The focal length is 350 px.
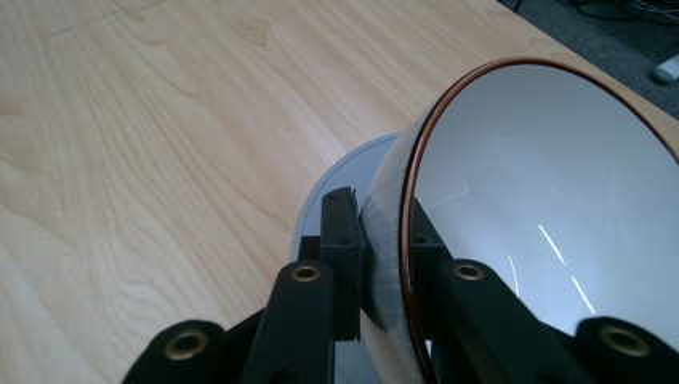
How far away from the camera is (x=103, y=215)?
7.38 inches

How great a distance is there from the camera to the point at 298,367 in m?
0.048

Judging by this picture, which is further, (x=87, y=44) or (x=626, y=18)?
(x=626, y=18)

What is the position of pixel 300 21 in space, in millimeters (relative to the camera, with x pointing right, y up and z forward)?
(-30, 132, 269)

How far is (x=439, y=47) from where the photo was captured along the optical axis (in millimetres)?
259

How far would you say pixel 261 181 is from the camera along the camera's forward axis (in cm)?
20.0

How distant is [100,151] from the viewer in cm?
20.7

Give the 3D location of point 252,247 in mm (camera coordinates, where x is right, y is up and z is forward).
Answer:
(-45, -29, 181)

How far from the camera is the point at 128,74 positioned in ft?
0.782

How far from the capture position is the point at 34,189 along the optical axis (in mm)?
194

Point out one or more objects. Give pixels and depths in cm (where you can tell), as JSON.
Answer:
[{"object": "small grey bowl", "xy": [543, 184]}, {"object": "flat grey plate", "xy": [353, 172], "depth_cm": 19.9}]

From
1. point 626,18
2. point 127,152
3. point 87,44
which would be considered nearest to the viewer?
point 127,152

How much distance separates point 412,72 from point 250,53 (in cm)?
11.7

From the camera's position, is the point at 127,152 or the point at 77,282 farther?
the point at 127,152

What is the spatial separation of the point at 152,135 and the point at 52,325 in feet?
0.369

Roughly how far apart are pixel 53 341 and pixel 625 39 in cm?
187.6

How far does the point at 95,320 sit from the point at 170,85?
15.1 centimetres

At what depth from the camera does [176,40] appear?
0.255 meters
